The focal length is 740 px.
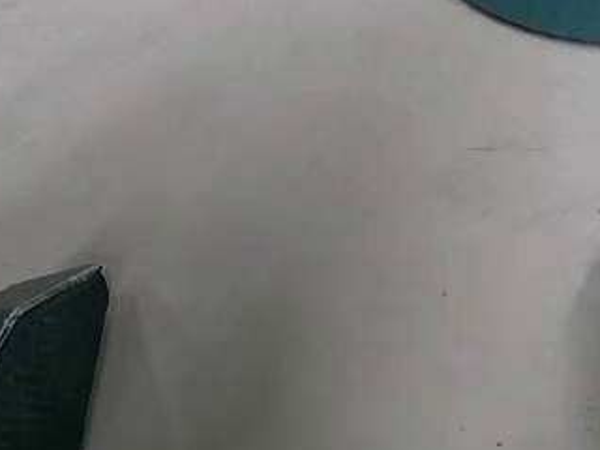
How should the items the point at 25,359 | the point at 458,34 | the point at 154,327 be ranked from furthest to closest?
1. the point at 458,34
2. the point at 154,327
3. the point at 25,359

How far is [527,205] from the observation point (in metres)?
0.116

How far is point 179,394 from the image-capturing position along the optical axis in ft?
0.316

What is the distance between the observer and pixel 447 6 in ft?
0.490

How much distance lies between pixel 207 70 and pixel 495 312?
0.070 metres

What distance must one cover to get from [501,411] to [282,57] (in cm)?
7.7

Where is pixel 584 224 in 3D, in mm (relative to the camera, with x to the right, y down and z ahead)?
(43, 0, 113)

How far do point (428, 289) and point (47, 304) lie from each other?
0.053 m

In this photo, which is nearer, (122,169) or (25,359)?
(25,359)

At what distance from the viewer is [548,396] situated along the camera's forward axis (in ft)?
0.316

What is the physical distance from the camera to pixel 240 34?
0.475ft

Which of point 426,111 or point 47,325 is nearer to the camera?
point 47,325

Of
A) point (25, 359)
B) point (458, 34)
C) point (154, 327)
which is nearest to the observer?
point (25, 359)

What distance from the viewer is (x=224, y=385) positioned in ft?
0.319

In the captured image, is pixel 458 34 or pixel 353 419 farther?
pixel 458 34

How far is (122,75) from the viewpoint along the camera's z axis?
0.137m

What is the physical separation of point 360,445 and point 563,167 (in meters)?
0.058

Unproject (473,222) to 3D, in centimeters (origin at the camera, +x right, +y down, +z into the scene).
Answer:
(2.7, 0.0, 11.4)

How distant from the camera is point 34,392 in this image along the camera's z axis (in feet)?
0.243

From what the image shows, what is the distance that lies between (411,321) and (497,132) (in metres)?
0.041

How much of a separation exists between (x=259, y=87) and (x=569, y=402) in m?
0.074

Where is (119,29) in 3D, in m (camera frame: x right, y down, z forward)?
(-0.036, -0.039, 0.147)

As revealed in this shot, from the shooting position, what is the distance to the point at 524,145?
0.124m
